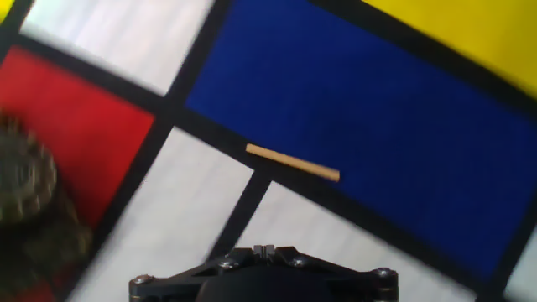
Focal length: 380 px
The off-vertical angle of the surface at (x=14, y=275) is 41 deg.
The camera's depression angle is 89 deg.
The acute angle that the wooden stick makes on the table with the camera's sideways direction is 19 deg.
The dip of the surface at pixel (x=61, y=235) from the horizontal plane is 45 deg.
